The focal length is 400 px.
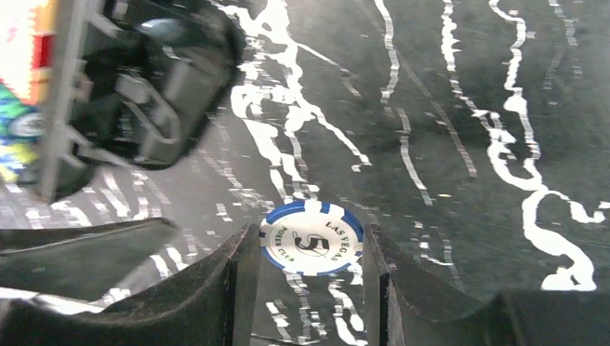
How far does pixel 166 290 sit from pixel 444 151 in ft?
0.480

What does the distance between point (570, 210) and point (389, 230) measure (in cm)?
9.3

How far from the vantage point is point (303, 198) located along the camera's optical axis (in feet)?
0.839

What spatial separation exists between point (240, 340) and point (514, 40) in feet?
0.480

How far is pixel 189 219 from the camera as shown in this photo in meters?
0.335

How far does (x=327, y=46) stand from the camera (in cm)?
19.8

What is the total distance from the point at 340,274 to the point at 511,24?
0.596ft

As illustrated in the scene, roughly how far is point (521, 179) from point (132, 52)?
0.735ft

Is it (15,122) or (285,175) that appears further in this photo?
(15,122)

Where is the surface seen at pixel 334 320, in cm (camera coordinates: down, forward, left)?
(11.0, 29.7, -2.2)

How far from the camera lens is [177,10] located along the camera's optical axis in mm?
200

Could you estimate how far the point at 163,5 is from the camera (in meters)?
0.198

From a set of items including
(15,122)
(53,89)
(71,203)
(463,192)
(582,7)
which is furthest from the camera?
(71,203)

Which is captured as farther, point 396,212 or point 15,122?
point 15,122

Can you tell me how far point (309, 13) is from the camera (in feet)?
0.641

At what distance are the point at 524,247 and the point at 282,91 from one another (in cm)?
15.0

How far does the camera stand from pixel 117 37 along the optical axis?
207mm

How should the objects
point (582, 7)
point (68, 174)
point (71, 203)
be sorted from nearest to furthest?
point (582, 7) < point (68, 174) < point (71, 203)

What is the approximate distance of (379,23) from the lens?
0.589 ft

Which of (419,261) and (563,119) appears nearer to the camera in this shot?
(563,119)

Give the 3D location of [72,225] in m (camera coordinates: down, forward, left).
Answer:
(0.059, 0.464, 0.258)

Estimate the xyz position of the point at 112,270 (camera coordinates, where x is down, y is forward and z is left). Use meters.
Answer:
(0.053, 0.226, 0.105)

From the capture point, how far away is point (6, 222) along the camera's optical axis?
1.905 feet
